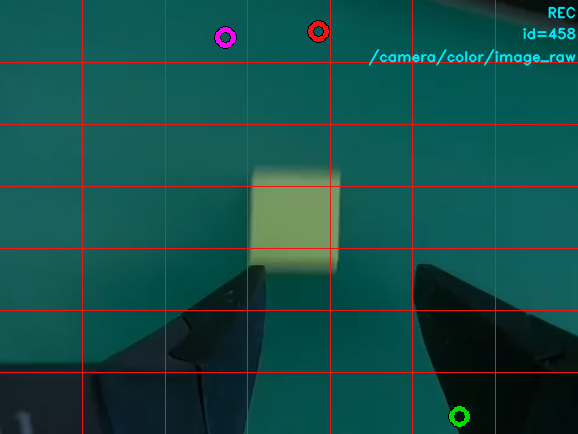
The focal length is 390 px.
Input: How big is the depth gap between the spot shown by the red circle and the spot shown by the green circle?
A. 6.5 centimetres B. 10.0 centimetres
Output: A. 6.5 centimetres
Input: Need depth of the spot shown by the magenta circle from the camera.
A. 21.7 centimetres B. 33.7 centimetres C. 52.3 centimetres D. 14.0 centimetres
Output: D. 14.0 centimetres
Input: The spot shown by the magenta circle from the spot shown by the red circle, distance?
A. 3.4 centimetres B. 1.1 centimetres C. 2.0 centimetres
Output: A. 3.4 centimetres
